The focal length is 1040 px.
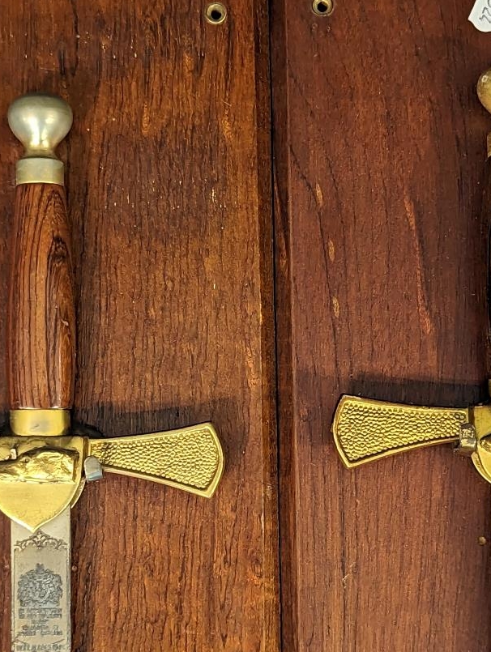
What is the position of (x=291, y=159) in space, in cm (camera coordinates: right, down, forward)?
(3, -11, 72)

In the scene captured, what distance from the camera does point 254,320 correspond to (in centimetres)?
72

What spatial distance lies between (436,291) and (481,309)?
0.03 meters

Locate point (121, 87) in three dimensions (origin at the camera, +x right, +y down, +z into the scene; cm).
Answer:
(-9, -17, 74)

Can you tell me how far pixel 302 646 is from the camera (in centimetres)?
68

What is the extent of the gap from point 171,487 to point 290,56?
308 millimetres

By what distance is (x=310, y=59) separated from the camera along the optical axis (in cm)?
73

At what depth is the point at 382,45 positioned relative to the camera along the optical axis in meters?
0.73

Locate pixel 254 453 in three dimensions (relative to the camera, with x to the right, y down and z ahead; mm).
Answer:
(6, 87, 704)

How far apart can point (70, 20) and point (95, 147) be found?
3.7 inches

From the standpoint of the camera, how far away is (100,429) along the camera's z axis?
0.70 metres

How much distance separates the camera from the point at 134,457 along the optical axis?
2.21 ft

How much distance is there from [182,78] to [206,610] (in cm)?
37

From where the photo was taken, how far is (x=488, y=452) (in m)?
0.65

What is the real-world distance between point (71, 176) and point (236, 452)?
0.22 meters

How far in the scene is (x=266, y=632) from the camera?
691mm

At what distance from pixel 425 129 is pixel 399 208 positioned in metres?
0.06

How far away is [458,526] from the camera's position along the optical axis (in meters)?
0.68
